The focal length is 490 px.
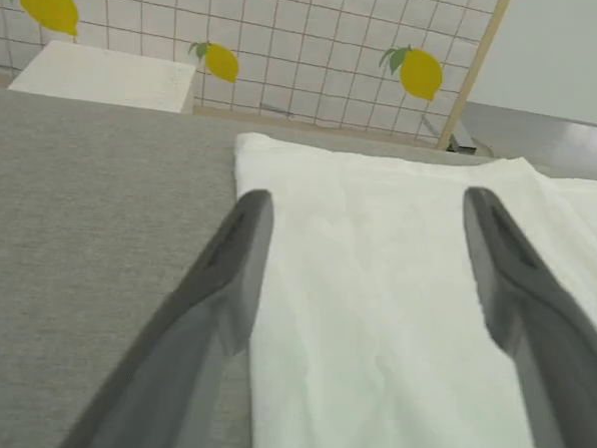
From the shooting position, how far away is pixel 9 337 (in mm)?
198

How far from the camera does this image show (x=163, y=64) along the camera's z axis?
795 mm

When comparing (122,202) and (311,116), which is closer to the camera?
(122,202)

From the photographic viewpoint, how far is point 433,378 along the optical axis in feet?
0.691

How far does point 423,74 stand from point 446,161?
1.687 feet

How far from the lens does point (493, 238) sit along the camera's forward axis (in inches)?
3.77

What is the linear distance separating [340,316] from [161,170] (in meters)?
0.135

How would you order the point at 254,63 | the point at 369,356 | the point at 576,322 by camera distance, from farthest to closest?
the point at 254,63
the point at 369,356
the point at 576,322

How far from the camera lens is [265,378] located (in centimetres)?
20.0

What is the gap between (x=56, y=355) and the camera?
19.6 centimetres

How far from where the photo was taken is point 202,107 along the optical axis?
34.24 inches

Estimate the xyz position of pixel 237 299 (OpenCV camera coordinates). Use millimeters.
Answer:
(-11, 13, 92)

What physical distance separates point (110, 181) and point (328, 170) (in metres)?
0.125

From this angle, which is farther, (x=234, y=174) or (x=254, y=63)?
(x=254, y=63)

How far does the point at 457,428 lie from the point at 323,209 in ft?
0.429

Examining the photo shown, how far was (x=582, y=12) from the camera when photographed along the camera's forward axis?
3.006 ft

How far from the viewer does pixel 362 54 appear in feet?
2.633

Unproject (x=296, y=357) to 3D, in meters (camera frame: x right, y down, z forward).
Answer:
(0.000, 0.054, 0.208)

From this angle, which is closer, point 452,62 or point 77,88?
point 77,88

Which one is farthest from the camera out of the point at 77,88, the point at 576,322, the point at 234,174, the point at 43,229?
the point at 77,88

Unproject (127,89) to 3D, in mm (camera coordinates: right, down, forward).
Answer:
(-250, -198, 729)

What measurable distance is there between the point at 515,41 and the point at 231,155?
88.5 centimetres

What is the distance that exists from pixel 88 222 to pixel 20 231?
0.028 metres
